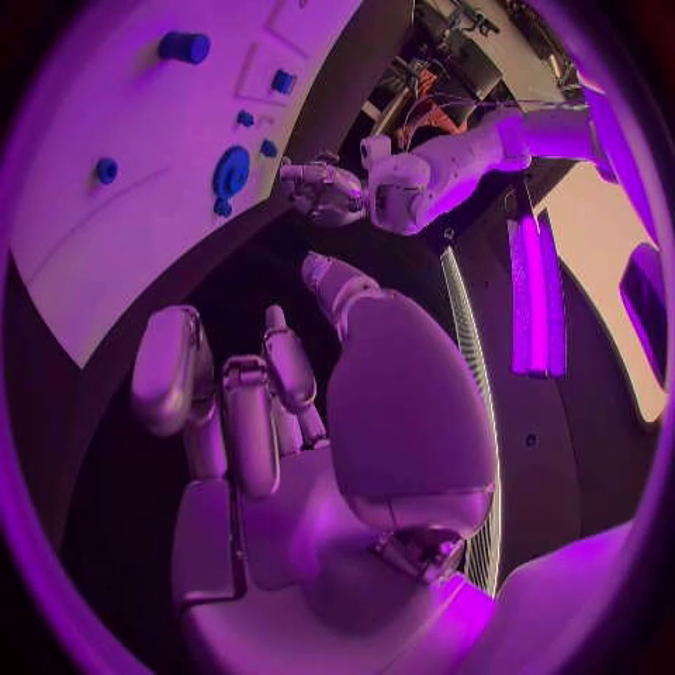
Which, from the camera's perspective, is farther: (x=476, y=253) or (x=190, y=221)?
(x=476, y=253)

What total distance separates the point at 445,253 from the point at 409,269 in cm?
121.2

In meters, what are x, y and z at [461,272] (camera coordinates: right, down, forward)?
(1.620, -0.658, 1.995)

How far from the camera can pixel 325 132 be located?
1.281 feet

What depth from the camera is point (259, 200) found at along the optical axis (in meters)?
0.33

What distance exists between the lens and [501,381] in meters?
1.15

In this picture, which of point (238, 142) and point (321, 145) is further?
point (321, 145)

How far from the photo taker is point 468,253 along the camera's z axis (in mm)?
1968

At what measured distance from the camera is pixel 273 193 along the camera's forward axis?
383 mm

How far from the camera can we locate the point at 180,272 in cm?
22.5

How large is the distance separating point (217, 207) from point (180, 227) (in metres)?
0.06

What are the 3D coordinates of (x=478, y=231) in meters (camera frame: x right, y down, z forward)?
(1.927, -1.122, 1.906)

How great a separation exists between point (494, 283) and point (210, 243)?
2264 mm

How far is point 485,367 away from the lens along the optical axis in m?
1.30

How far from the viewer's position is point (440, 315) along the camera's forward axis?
68.43 inches

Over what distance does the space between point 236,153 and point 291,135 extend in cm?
16.2

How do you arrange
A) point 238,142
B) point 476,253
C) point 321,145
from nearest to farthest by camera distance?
point 238,142, point 321,145, point 476,253

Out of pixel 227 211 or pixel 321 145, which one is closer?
pixel 227 211

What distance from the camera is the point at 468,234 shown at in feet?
6.79

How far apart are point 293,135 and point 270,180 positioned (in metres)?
0.09

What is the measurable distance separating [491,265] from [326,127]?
2.15 m

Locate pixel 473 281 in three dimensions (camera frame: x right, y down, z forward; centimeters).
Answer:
(160.1, -50.8, 177.3)

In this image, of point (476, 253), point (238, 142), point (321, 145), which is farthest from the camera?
point (476, 253)
